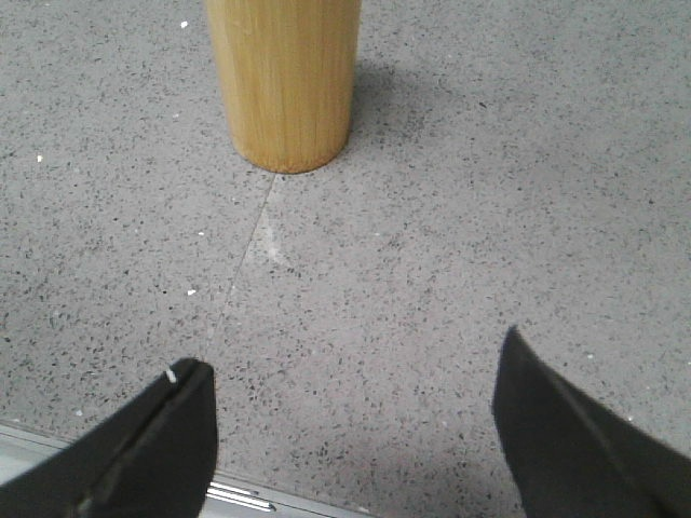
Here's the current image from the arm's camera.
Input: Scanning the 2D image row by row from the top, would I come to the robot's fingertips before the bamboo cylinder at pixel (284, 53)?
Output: no
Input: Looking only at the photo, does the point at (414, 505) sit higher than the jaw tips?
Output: no
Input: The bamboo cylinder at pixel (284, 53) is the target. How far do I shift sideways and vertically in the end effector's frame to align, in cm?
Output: left: 3.3 cm, then up: 6.8 cm
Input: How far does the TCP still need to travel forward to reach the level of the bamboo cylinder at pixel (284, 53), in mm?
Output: about 179 mm
